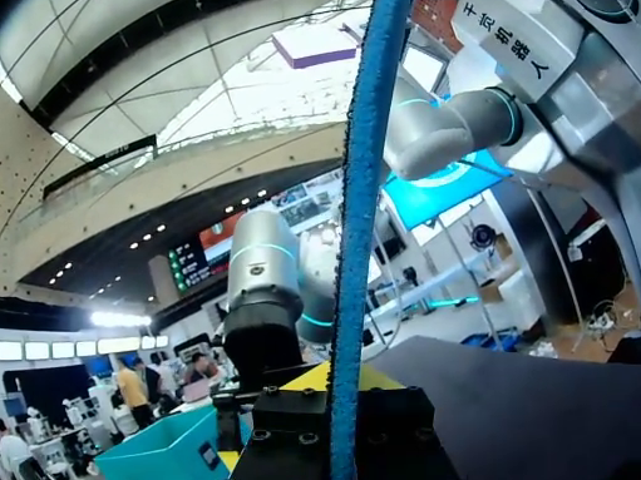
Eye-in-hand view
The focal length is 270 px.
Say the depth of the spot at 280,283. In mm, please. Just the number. 301
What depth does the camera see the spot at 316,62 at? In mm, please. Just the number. 1913
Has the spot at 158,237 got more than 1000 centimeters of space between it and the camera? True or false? false
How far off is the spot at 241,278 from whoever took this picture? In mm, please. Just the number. 305
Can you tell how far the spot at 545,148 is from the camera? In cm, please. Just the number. 34.8
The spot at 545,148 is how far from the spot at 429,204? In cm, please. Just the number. 102.1
